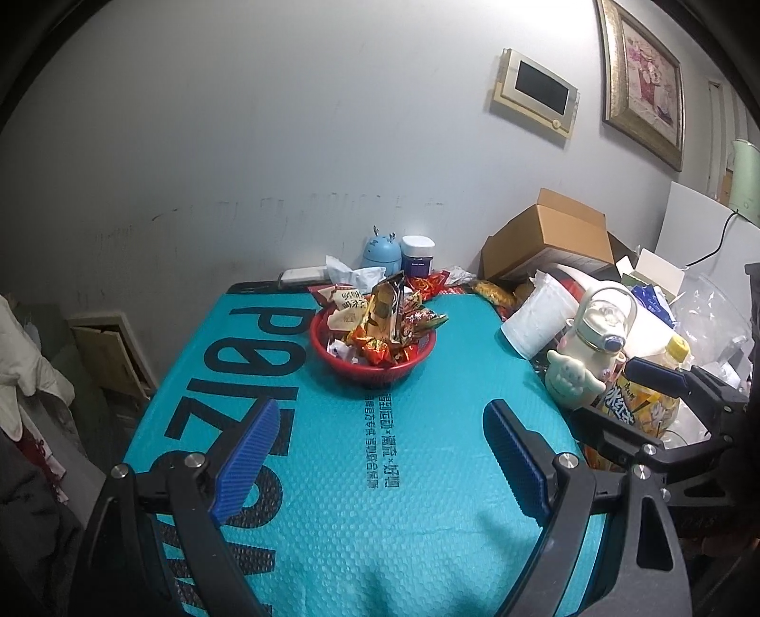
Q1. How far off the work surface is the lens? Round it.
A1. 30 centimeters

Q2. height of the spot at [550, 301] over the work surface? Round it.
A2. 11 centimeters

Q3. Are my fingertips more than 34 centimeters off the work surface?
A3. no

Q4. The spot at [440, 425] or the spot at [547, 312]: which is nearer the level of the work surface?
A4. the spot at [440, 425]

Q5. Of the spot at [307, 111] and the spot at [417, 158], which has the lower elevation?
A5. the spot at [417, 158]

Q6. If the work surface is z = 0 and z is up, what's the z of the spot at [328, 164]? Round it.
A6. 25 centimeters

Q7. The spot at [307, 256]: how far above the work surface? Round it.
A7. 4 centimeters

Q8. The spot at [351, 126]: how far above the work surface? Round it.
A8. 34 centimeters

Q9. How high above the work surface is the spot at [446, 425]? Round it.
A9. 0 centimeters

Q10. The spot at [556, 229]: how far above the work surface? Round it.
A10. 19 centimeters

